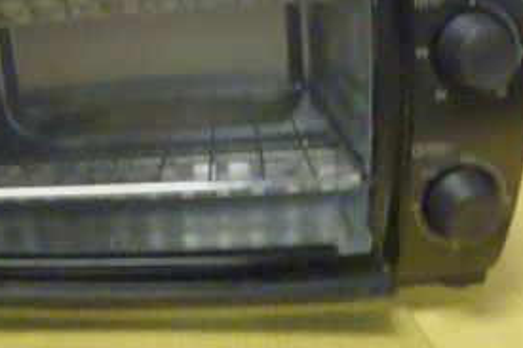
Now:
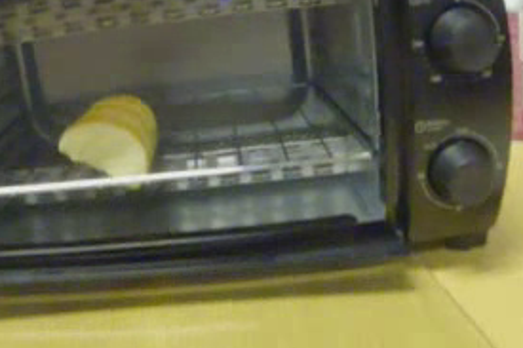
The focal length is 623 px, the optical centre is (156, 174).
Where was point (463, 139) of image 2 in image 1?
[467, 168]
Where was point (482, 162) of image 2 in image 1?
[486, 195]
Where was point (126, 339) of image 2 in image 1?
out of view
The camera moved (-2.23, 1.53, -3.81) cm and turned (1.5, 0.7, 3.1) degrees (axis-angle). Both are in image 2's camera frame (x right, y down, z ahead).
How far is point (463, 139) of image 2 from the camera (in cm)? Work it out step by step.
In image 1: (467, 168)
Lens distortion: too large to triangulate
Depth by eye ≈ 29.5 cm
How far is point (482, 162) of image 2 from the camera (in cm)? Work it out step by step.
In image 1: (486, 195)
Lens distortion: too large to triangulate
Depth by eye ≈ 29.1 cm
